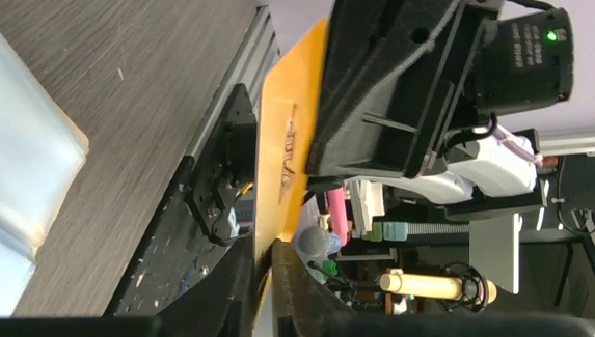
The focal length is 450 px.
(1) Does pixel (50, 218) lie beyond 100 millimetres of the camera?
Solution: yes
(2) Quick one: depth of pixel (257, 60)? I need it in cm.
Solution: ~62.1 centimetres
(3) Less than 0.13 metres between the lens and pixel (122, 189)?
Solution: no
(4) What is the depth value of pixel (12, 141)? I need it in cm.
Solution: ~20.2 centimetres
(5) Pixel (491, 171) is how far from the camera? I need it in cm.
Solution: ~45.3 centimetres
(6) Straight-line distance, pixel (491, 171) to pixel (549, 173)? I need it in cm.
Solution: ~54.5 centimetres
